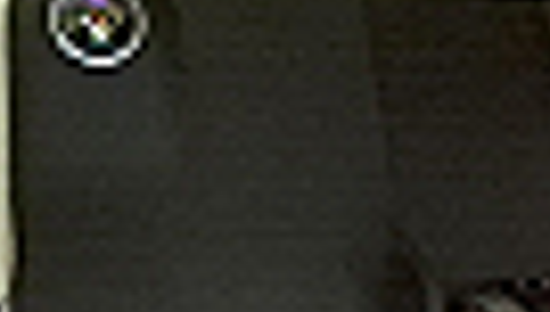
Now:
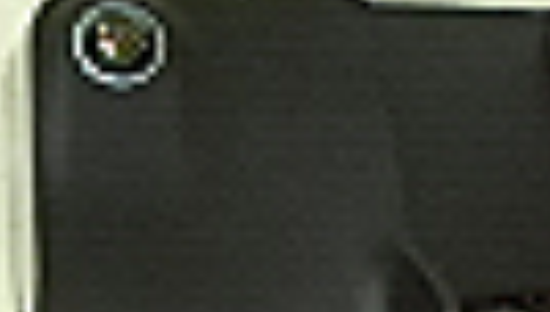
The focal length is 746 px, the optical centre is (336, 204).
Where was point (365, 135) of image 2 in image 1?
[352, 116]
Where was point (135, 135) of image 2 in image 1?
[114, 115]
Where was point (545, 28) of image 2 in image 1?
[543, 5]
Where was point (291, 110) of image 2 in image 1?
[276, 90]
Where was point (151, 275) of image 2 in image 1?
[131, 258]
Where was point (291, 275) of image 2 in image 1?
[274, 259]
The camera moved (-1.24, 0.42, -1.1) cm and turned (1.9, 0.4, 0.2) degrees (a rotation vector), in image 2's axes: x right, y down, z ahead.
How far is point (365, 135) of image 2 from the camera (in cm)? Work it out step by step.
Same point in image 1: (352, 116)
Lens distortion: small
With the camera's turn undone = (352, 116) rotated by (-1.9, -0.4, -0.2) degrees = (346, 141)
Parallax in x = 346 - 365 = -19 px
Pixels from centre = 346 - 336 = 10 px
Depth = (focal length * move right - pixels from centre * move ahead) / parallax = (746 * (-1.24) - 10 * (-1.1)) / (-19) = (-925.04 - (-11)) / (-19) = -914.04 / (-19) = 48.1 cm
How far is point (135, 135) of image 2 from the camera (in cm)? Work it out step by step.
Same point in image 1: (114, 115)
Lens distortion: small
With the camera's turn undone = (114, 115) rotated by (-1.9, -0.4, -0.2) degrees = (109, 141)
Parallax in x = 109 - 135 = -26 px
Pixels from centre = 109 - 336 = -227 px
Depth = (focal length * move right - pixels from centre * move ahead) / parallax = (746 * (-1.24) - (-227) * (-1.1)) / (-26) = (-925.04 - 249.7) / (-26) = -1174.74 / (-26) = 45.2 cm
